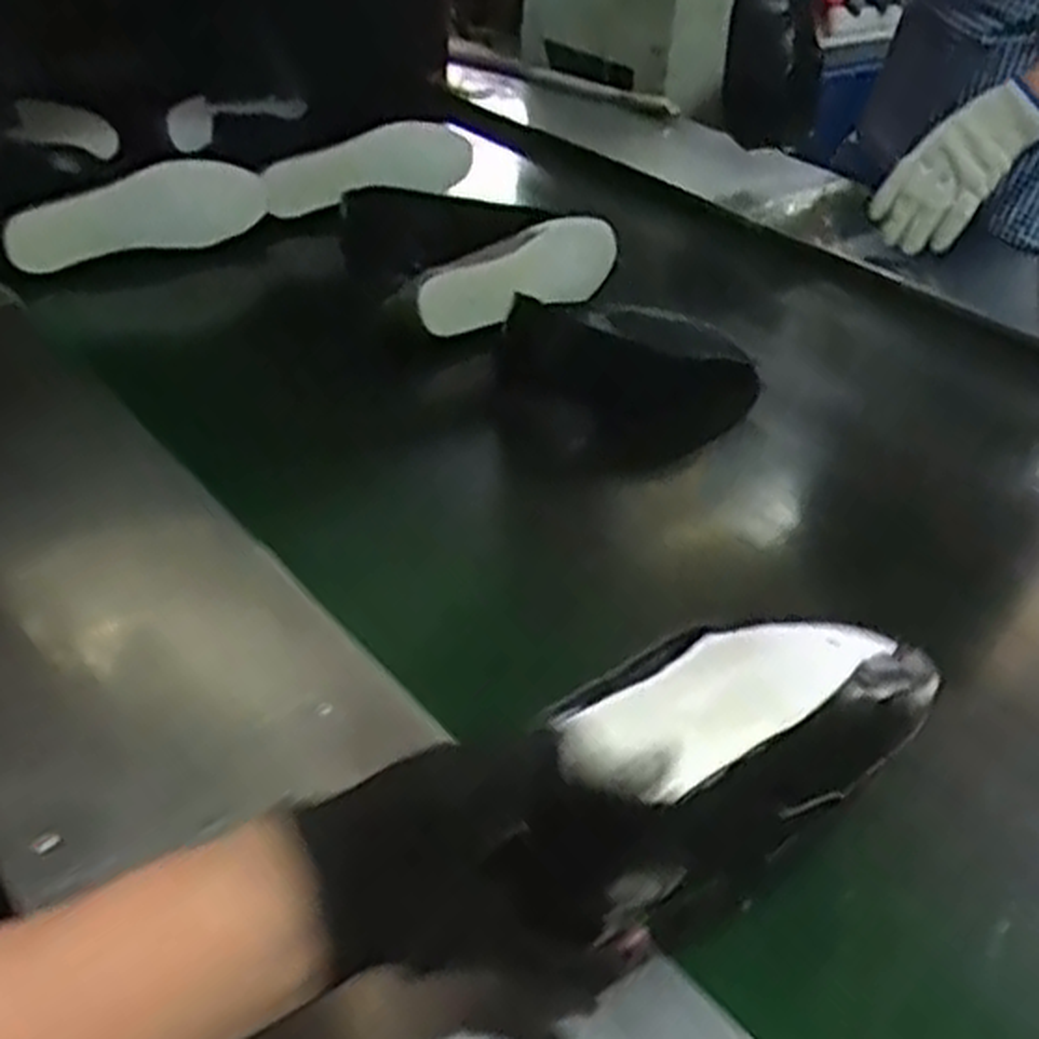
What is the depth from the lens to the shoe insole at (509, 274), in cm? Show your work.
Opposite edges: (413, 302), (617, 247)
True size across the line of sight: about 21.8 cm
Size in the image = sqrt((617 - 413)^2 + (302 - 247)^2) = 211 px
Focal length: about 1110 px
Distance from the camera = focal length * true size / size in the image = 1110 * 21.8 / 211 = 114.7 cm
